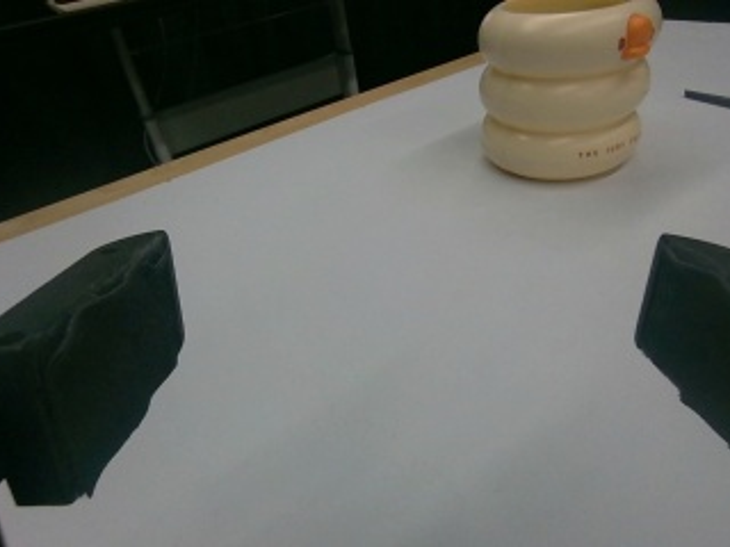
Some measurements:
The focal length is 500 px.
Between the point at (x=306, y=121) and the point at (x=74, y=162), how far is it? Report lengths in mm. Around 1236mm
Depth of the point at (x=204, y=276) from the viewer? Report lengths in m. Around 0.294m
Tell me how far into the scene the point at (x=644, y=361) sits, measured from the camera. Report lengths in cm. Around 19.6cm
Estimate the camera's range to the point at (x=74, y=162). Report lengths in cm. Around 146.6cm
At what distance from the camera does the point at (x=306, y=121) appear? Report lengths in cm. Around 53.3cm
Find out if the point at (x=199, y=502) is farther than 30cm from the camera No
